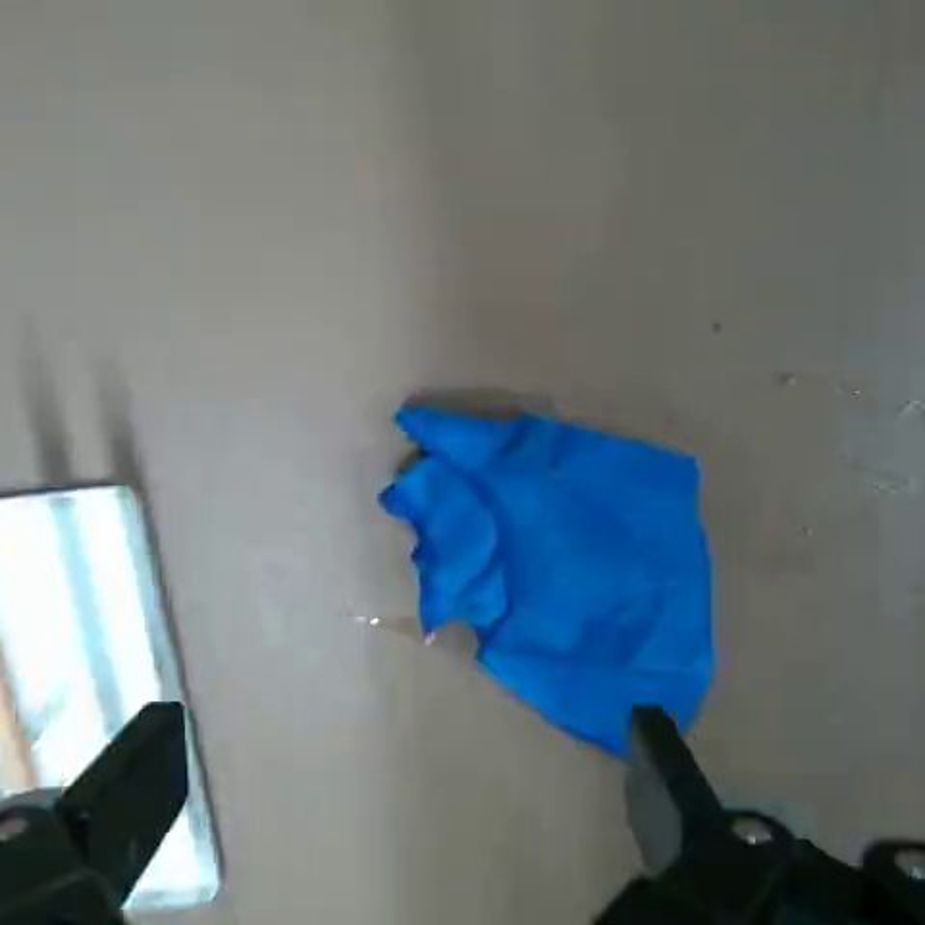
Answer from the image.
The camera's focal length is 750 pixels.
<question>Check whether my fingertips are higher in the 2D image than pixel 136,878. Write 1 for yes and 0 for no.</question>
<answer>1.</answer>
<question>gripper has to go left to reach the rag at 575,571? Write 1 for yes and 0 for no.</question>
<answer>0</answer>
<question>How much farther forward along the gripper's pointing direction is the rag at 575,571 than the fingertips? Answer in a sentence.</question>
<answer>Along the tool axis, the rag at 575,571 sits beyond the tool tip by 19.5 cm.</answer>
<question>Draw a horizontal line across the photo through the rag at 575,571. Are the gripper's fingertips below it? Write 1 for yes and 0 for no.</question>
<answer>1.</answer>
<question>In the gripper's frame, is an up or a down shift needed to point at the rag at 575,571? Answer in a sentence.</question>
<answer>In the tool frame, pointing straight at the rag at 575,571 requires the gripper to move down.</answer>
